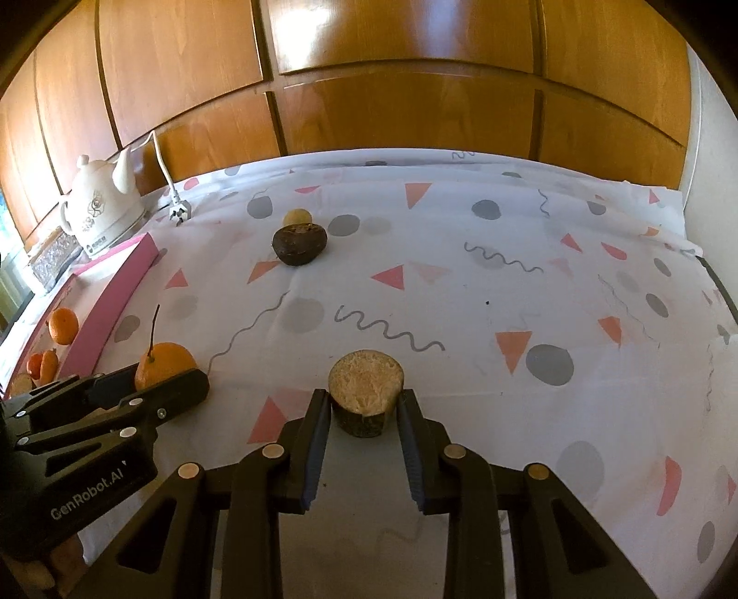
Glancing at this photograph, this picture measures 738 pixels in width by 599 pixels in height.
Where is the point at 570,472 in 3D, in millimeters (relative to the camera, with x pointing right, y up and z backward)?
(96, -70, -91)

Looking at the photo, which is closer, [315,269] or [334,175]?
[315,269]

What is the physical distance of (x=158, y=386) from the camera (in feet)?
0.348

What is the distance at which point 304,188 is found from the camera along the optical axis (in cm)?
26.3

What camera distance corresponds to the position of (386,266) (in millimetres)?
207

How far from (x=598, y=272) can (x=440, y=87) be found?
1.010 ft

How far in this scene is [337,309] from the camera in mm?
180

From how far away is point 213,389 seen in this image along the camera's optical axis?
0.142m

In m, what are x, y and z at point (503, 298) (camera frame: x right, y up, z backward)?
(0.094, 0.015, -0.173)

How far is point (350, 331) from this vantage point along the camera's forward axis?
0.167m

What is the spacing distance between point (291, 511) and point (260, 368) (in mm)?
99

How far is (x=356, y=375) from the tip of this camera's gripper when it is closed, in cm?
1.8

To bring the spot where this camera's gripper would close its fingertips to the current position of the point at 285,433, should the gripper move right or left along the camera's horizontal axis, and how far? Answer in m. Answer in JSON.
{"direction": "left", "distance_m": 0.027}

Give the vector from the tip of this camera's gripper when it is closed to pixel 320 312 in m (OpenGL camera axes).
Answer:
(-0.028, 0.042, -0.051)

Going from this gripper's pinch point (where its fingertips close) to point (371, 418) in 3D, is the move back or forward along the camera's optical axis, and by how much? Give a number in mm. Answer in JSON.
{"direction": "back", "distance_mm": 22}

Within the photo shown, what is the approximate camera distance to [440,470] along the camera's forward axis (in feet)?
0.238

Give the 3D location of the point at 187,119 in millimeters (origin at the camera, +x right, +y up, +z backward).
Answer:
(-300, 347, -324)

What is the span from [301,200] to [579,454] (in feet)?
0.988

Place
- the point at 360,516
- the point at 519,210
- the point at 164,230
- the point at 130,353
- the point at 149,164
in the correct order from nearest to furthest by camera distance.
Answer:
1. the point at 360,516
2. the point at 130,353
3. the point at 519,210
4. the point at 164,230
5. the point at 149,164

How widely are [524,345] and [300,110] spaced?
41.5cm

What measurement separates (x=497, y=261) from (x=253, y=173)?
0.366 metres

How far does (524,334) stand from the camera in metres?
0.150

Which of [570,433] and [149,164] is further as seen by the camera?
[149,164]

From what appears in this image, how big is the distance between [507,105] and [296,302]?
39.2 cm

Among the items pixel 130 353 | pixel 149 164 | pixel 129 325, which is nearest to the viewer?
pixel 130 353

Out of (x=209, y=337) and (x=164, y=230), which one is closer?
(x=209, y=337)

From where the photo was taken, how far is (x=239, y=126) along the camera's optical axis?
343mm
